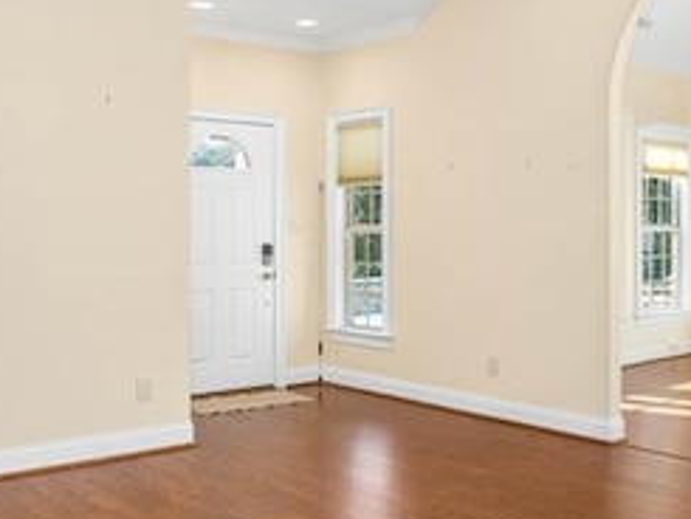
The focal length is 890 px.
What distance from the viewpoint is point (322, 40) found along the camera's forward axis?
7.36 metres

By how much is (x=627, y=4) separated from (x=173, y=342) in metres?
3.38

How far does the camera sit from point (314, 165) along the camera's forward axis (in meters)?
7.48

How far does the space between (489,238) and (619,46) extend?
5.21ft

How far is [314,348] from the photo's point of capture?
24.9 feet

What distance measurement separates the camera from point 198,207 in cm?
692

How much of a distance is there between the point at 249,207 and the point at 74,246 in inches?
85.6

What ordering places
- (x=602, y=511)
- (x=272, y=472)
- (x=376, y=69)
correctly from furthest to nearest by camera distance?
(x=376, y=69) > (x=272, y=472) > (x=602, y=511)

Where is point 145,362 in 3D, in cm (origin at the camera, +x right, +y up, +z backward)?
(-115, -59, -543)

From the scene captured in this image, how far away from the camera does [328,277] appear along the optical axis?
24.7 feet

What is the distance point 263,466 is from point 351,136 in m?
3.17

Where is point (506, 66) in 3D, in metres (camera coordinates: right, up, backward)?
(1.09, 1.30, -5.82)

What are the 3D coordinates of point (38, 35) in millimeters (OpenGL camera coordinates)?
(-1644, 1228, -5002)

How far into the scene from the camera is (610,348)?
522 centimetres

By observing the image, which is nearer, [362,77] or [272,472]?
[272,472]

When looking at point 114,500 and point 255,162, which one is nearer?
point 114,500

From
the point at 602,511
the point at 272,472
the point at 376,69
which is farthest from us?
the point at 376,69

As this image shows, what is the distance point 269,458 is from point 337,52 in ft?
11.8

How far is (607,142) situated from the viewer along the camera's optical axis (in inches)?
202

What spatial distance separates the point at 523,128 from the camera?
5.70 meters

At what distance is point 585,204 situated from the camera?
5.31 m

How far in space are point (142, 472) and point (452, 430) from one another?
6.28 ft

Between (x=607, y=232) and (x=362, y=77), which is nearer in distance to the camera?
(x=607, y=232)
